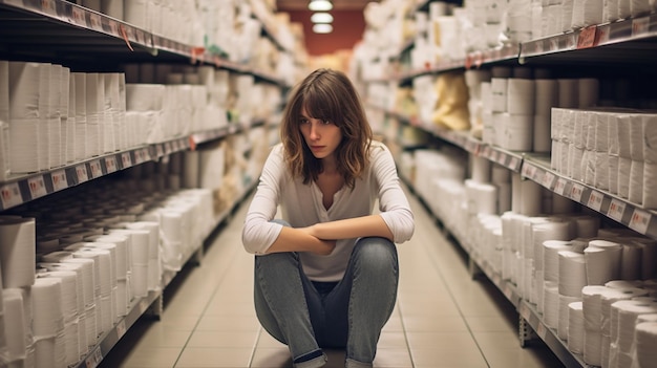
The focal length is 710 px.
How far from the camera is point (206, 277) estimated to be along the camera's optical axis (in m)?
4.07

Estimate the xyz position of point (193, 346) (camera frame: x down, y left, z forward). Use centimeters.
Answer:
(67, 56, 294)

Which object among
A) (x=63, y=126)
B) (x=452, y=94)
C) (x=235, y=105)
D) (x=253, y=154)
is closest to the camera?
(x=63, y=126)

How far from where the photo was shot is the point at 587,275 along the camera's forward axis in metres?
2.29

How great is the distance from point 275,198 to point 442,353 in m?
0.95

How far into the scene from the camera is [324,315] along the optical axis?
2625mm

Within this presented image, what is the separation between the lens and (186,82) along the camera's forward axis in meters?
4.18

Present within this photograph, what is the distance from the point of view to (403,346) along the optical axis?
295 centimetres

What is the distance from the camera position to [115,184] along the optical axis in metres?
3.90

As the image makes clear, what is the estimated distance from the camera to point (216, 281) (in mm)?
3980

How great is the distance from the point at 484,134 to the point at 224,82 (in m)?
2.13

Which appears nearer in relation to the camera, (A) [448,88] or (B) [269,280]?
(B) [269,280]

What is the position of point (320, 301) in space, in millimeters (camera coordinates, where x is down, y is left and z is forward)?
(431, 29, 2600)

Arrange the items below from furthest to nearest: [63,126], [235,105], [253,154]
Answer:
[253,154] > [235,105] > [63,126]

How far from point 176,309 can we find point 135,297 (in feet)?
2.05

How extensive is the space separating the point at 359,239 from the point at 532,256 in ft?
2.64

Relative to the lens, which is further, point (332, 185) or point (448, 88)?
point (448, 88)

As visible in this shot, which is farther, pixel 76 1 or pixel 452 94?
pixel 452 94

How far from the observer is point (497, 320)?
330 centimetres

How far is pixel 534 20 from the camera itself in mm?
3025

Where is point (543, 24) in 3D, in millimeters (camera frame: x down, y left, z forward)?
(-627, -844, 2789)

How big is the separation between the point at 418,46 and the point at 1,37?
14.8 ft

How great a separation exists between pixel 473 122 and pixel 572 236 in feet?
5.07
